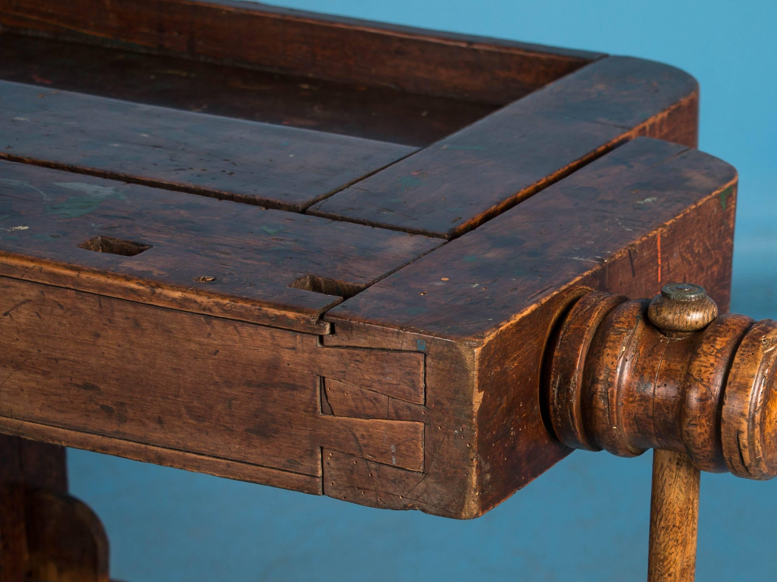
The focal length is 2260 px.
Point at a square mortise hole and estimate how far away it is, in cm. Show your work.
Location: (113, 246)
Opposite edges: (78, 245), (148, 249)
Apparent size = √((148 - 78)² + (249 - 245)²) = 70 px
Actual size ≈ 4.5 cm
Depth = focal length · actual size / apparent size = 2260 · 4.5 / 70 = 145.3 cm
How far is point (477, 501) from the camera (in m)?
1.349
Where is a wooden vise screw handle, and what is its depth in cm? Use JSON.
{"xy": [691, 434], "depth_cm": 137.4}
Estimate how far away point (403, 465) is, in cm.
135.9
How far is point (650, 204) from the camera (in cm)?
154.3
